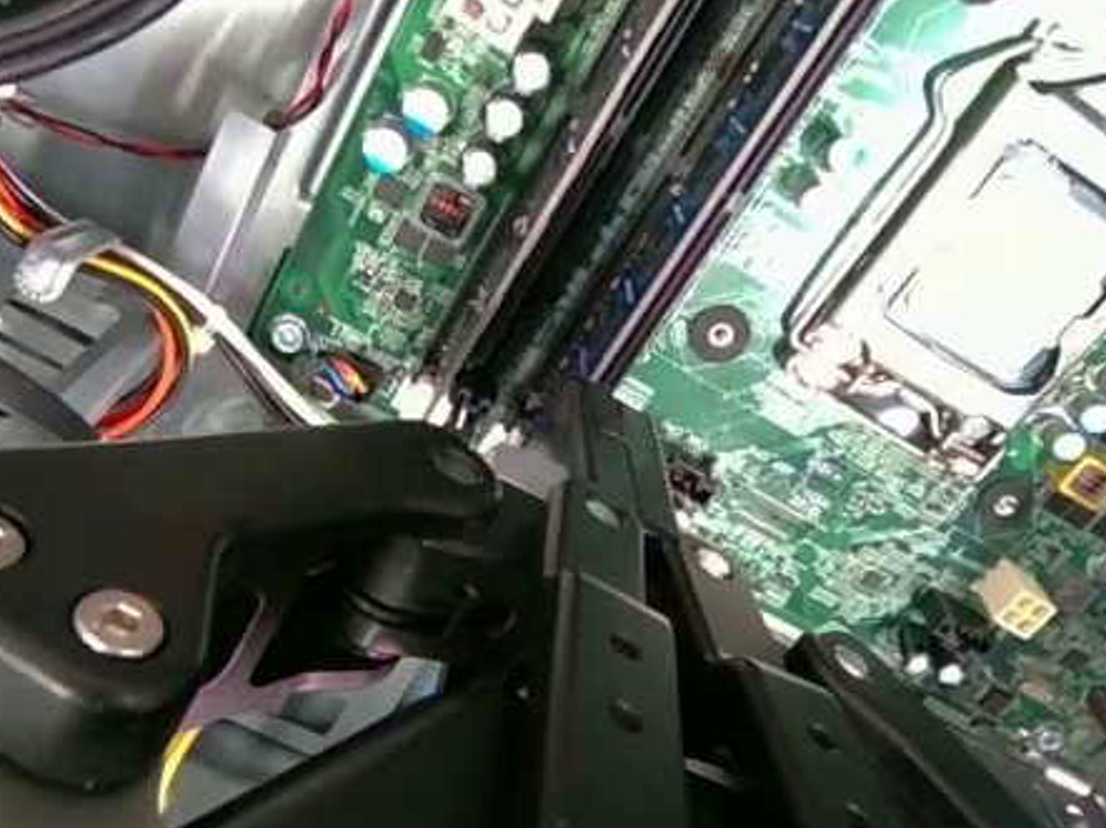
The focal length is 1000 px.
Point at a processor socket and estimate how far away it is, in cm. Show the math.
Location: (1027, 218)
Opposite edges: (890, 427), (1092, 111)
Apparent size = sqrt((1092 - 890)^2 + (427 - 111)^2) = 375 px
Physical size: about 6.6 cm
Distance from the camera = focal length * physical size / apparent size = 1000 * 6.6 / 375 = 17.6 cm
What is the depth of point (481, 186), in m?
0.174
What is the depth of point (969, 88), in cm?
17.0
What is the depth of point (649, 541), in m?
0.133
